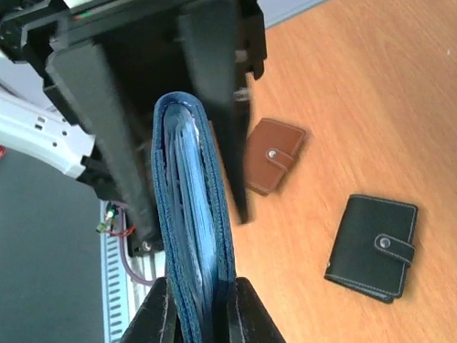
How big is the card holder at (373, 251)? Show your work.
True size ≈ 10.7 cm
Opposite edges: (361, 292), (389, 200)
Size in pixels = sqrt((389 - 361)^2 + (292 - 200)^2) = 96 px
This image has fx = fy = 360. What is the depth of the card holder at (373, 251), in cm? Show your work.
Depth = focal length * true size / size in pixels = 360 * 10.7 / 96 = 40.1 cm
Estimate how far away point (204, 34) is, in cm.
12.6
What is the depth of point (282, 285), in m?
0.429
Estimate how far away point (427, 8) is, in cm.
52.2
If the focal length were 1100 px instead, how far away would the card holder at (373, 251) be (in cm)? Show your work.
Depth = focal length * true size / size in pixels = 1100 * 10.7 / 96 = 122.6 cm
